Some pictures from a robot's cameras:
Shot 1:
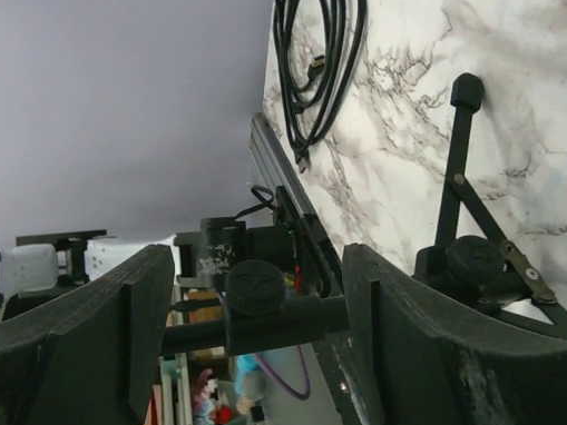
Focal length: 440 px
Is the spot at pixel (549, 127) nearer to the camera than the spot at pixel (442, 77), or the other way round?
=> Looks like the spot at pixel (549, 127).
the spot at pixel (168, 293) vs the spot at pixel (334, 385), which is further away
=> That would be the spot at pixel (334, 385).
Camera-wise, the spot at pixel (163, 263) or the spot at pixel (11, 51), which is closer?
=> The spot at pixel (163, 263) is nearer.
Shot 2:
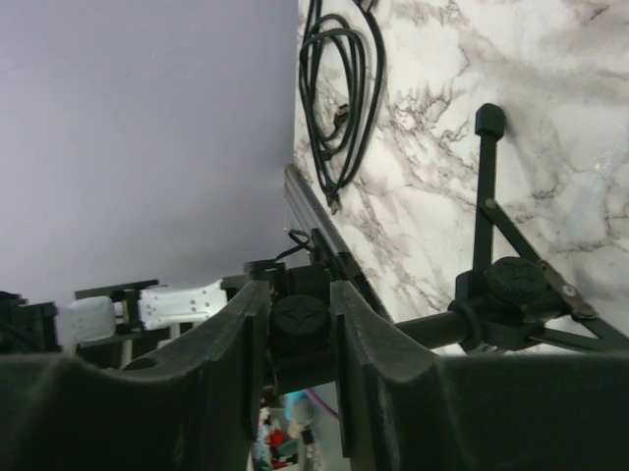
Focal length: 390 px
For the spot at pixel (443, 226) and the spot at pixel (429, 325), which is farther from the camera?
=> I think the spot at pixel (443, 226).
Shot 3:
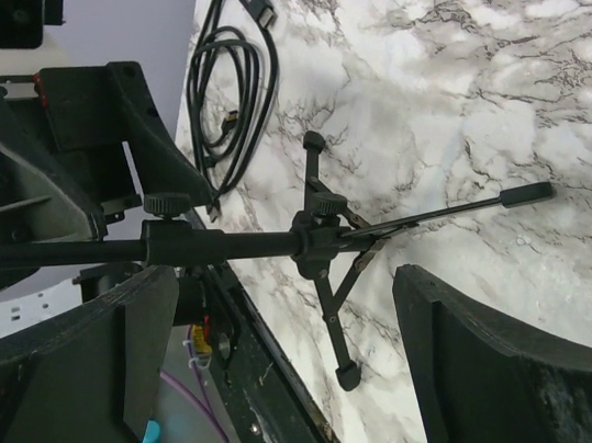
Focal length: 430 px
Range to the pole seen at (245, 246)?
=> Close to 23.0 centimetres.
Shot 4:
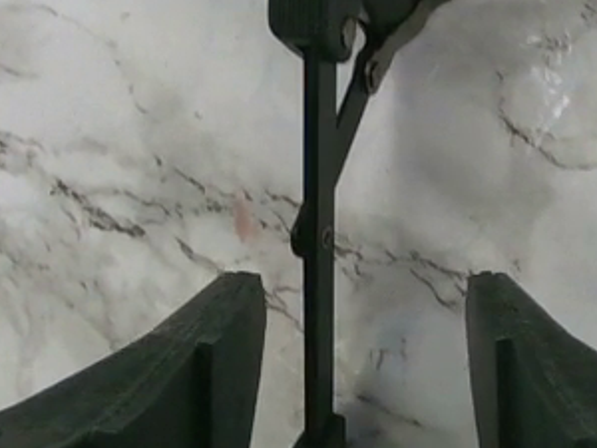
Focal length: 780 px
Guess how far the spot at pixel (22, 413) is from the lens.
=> 8.8 centimetres.
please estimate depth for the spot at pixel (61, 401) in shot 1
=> Depth: 6.5 centimetres.
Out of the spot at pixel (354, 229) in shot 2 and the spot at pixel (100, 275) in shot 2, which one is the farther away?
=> The spot at pixel (100, 275) in shot 2 is the more distant one.
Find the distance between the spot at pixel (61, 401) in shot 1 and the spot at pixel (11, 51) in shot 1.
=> Roughly 68.7 centimetres.
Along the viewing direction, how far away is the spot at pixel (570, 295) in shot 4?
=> Its depth is about 16.7 centimetres.
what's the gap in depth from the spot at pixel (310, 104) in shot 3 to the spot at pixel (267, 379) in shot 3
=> 7.0 centimetres, approximately.
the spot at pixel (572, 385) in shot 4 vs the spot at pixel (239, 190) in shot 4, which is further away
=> I'd go with the spot at pixel (239, 190) in shot 4.
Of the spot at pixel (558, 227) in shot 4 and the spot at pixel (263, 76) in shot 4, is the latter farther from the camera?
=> Yes.
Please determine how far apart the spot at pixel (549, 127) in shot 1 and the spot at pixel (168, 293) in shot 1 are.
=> 18.6 centimetres or so.
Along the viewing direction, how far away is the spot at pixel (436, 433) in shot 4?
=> 17.6 centimetres or so.
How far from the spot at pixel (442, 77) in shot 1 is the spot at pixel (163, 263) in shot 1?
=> Somewhere around 22.3 centimetres.
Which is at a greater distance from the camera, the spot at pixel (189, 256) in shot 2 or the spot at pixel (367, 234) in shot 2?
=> The spot at pixel (189, 256) in shot 2, by depth.
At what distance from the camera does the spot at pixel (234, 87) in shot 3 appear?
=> The spot at pixel (234, 87) in shot 3 sits about 49.7 centimetres away.
